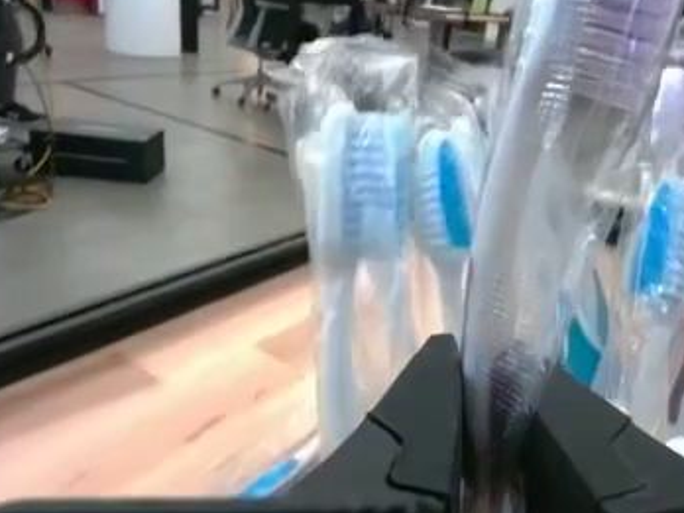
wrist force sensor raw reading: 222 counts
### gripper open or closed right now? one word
Closed

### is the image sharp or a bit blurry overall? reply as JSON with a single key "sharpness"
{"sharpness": "a bit blurry"}

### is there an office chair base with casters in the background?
yes, near the top

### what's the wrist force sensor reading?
The wrist force sensor reads 222 counts.

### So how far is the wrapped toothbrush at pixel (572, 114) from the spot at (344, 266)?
around 0.078 meters

